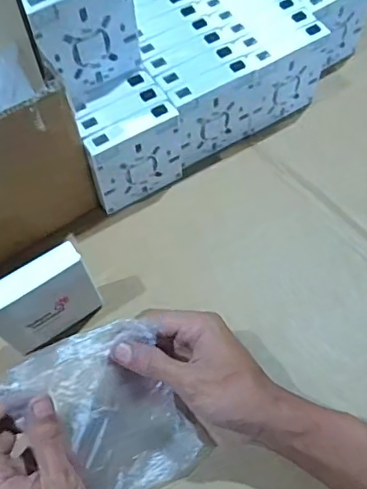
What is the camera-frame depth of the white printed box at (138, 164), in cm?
47.1
